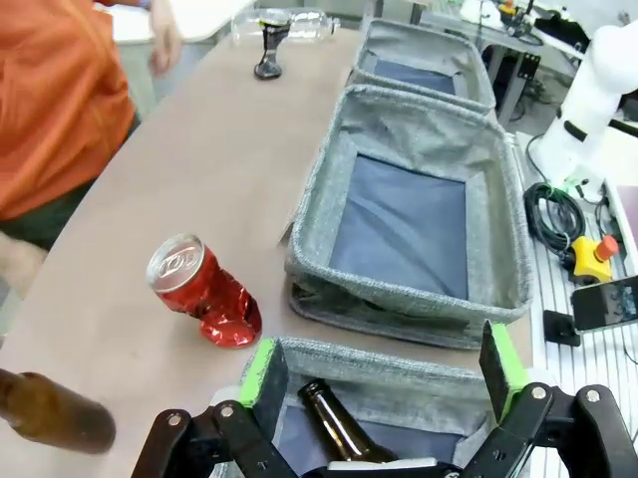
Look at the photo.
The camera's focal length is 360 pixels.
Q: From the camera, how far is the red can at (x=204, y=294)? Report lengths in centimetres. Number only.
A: 25.2
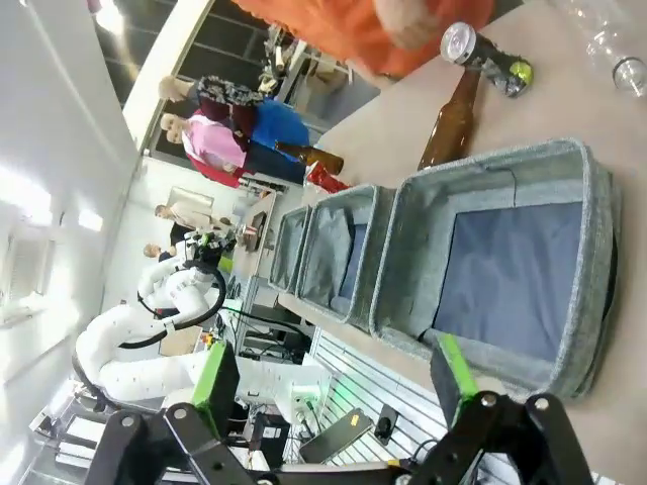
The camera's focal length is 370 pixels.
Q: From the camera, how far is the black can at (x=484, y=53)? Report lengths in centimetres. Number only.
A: 35.9
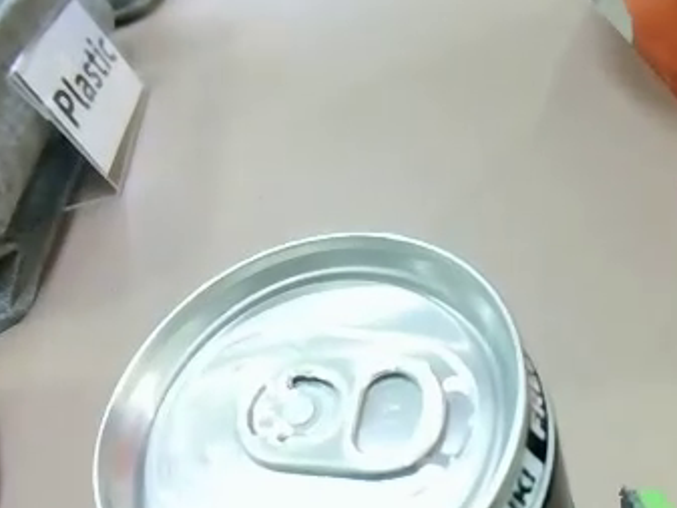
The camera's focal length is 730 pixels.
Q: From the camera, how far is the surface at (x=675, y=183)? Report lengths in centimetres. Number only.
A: 29.6
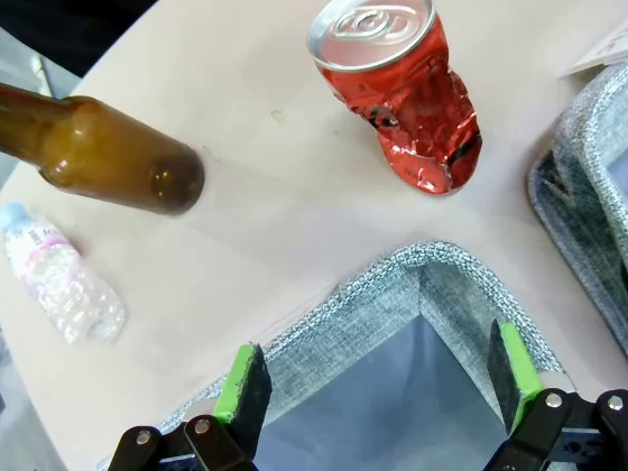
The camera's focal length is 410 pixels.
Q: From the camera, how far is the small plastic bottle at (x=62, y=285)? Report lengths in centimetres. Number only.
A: 27.1
